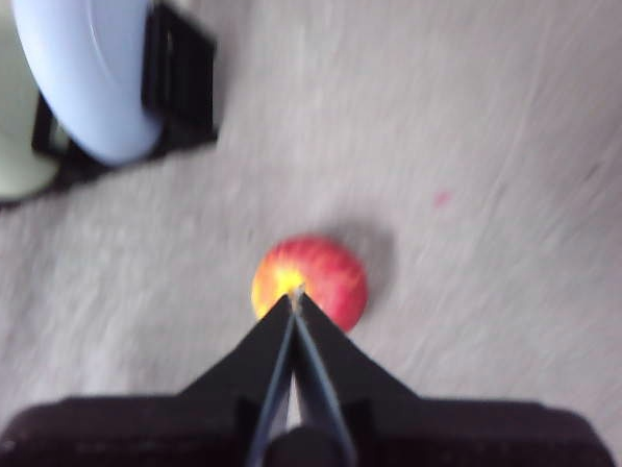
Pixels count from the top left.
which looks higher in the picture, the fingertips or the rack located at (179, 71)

In the picture, the rack located at (179, 71) appears higher than the fingertips.

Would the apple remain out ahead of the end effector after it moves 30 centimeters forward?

no

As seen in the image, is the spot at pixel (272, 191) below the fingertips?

No.

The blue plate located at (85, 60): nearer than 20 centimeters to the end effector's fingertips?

no

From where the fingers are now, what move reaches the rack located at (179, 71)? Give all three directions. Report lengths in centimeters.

Expressed in the hand's own frame, the displacement to the rack is 10.5 centimeters to the left, 4.0 centimeters up and 32.7 centimeters forward.

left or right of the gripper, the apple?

For alignment with the apple, the direction of travel is right.

